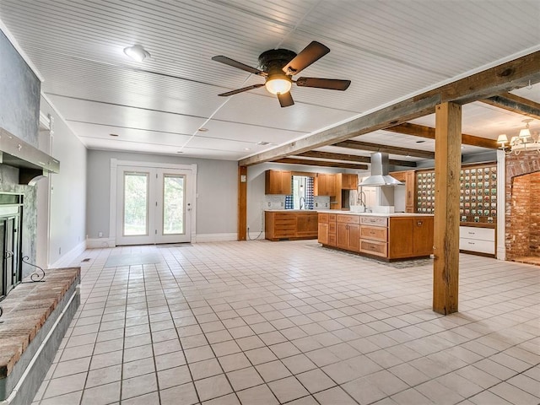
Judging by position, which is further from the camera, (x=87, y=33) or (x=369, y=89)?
(x=369, y=89)

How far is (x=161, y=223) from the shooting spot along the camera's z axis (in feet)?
25.0

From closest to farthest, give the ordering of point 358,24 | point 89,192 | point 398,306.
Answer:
point 358,24 < point 398,306 < point 89,192

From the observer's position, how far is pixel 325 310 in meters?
3.02

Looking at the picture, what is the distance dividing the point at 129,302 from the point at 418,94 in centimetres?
399

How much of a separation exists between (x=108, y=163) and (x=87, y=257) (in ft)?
8.27

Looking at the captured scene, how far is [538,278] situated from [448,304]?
9.54 ft

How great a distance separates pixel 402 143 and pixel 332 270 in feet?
10.4

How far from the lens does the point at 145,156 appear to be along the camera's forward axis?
745 centimetres

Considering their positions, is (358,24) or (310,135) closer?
(358,24)

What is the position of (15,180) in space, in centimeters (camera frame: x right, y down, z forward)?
(-213, -18, 243)

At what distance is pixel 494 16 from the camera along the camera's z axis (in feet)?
6.38

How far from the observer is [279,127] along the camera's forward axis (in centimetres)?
486

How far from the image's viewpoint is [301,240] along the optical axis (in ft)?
28.6

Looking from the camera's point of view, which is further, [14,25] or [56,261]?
[56,261]

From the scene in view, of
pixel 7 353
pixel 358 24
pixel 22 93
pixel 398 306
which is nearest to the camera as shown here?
pixel 7 353

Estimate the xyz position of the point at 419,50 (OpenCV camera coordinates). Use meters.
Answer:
(1.23, -1.25, 2.38)

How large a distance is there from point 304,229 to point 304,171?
1.91 meters

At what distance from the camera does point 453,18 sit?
6.49 ft

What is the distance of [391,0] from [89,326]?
135 inches

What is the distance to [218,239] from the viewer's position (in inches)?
328

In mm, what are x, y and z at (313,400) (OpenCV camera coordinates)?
(250, 1136, 1667)

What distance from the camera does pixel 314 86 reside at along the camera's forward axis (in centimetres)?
245
